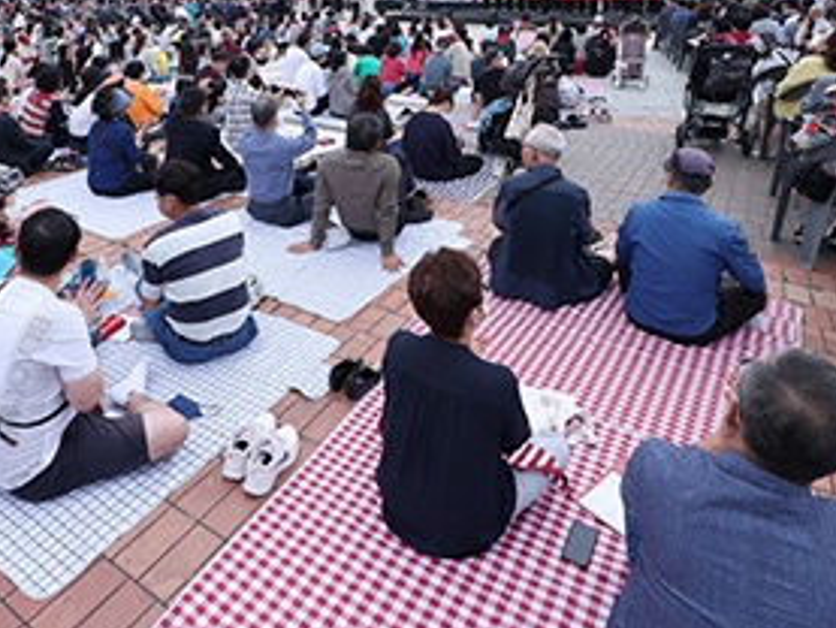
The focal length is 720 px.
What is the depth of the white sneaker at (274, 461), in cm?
308.1
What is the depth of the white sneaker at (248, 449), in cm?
312.3
